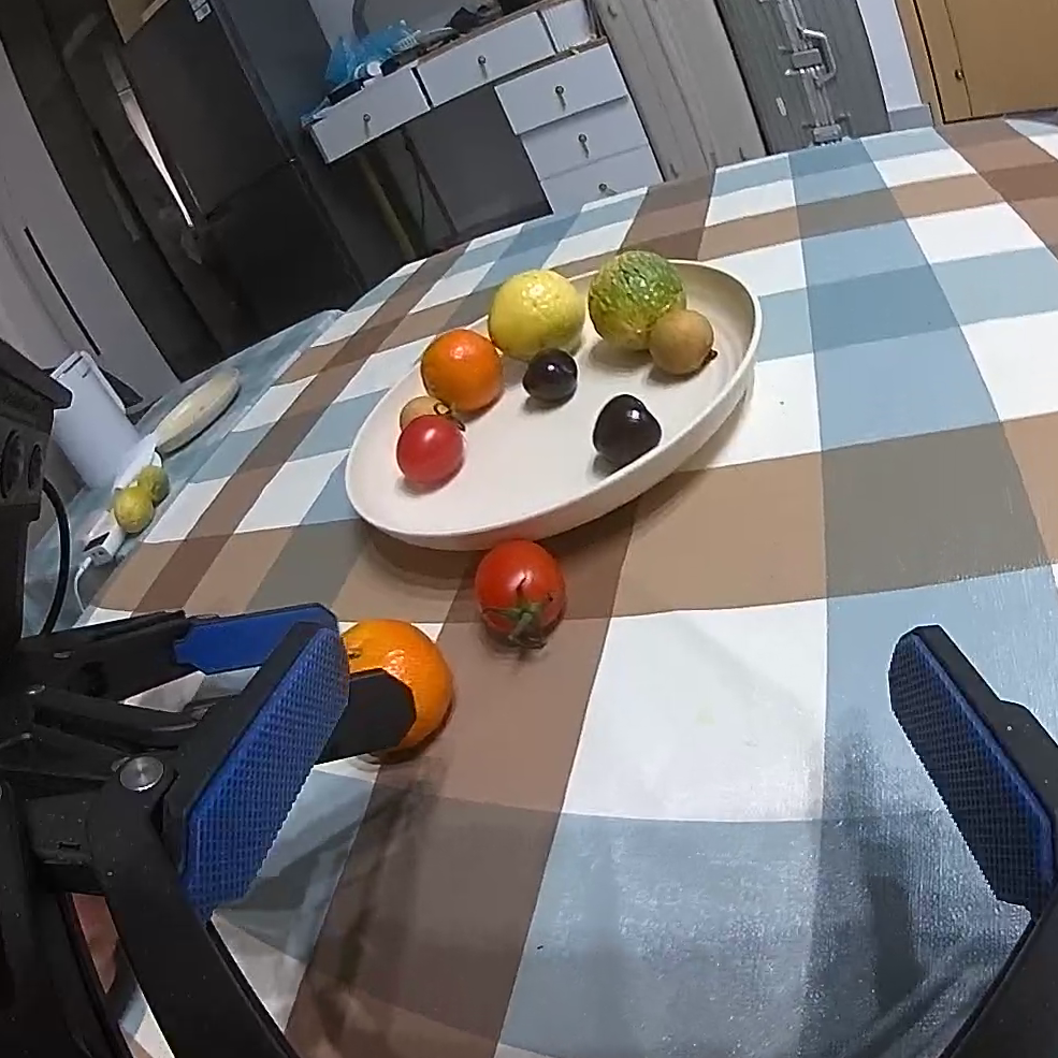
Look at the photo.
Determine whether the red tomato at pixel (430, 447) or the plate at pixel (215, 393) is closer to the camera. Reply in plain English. From the camera's viewpoint, the closer of the red tomato at pixel (430, 447) and the plate at pixel (215, 393) is the red tomato.
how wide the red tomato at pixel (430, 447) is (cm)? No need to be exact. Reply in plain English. The red tomato at pixel (430, 447) measures 3 cm across.
